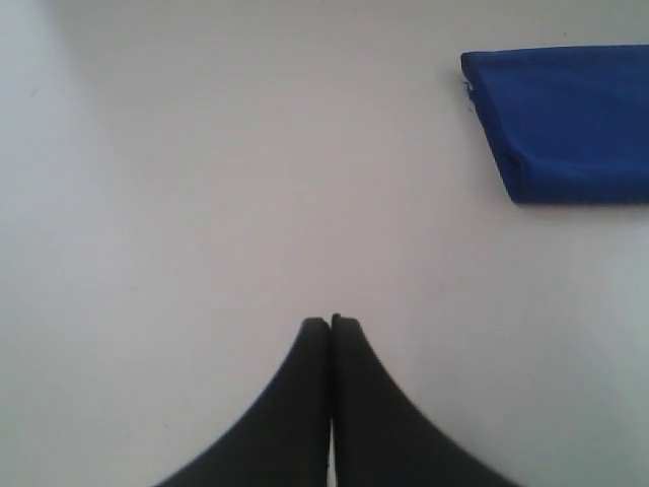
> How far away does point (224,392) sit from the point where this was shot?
about 22.8cm
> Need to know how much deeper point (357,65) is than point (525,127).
about 10.0cm
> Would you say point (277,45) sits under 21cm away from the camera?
no
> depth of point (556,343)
about 24.1cm
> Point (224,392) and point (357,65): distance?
about 32.1cm
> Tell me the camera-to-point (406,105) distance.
about 40.1cm
